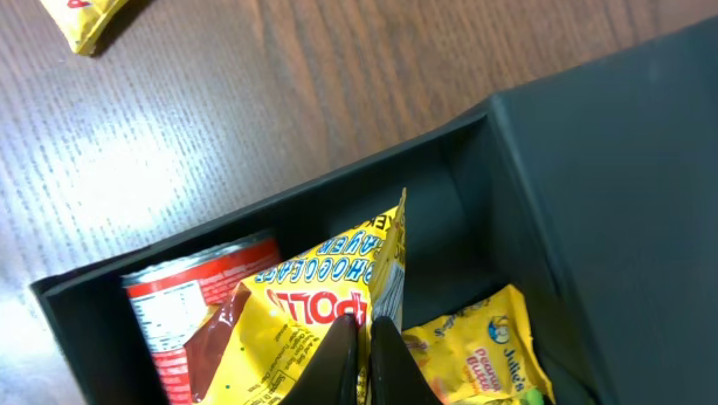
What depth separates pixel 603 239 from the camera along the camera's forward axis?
5.78 inches

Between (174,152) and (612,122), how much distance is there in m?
0.218

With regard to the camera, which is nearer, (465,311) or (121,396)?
(121,396)

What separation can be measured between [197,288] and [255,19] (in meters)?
0.150

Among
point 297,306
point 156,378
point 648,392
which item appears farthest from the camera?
point 156,378

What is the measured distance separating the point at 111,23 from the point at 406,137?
0.175 meters

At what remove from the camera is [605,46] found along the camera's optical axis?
220 millimetres

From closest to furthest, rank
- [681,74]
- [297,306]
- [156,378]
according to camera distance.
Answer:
[297,306]
[156,378]
[681,74]

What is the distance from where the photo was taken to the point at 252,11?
21.1cm

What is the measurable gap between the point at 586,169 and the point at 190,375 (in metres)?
0.171

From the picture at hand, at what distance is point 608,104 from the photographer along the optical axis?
16.1 cm

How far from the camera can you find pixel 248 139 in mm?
214

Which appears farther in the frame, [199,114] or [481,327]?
[199,114]

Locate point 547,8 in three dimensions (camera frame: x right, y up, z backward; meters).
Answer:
(0.110, 0.112, -0.218)

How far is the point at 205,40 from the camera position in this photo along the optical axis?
0.210 meters

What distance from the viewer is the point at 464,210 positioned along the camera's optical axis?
0.216 m

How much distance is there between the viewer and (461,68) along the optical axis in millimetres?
217

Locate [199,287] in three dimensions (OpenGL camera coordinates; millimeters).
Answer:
(-61, -33, -146)

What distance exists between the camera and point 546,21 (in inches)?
8.59

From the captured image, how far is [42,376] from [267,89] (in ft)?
0.683

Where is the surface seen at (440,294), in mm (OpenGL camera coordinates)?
(47, -53, -218)

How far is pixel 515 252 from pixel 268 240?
0.355ft

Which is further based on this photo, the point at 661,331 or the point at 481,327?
the point at 481,327
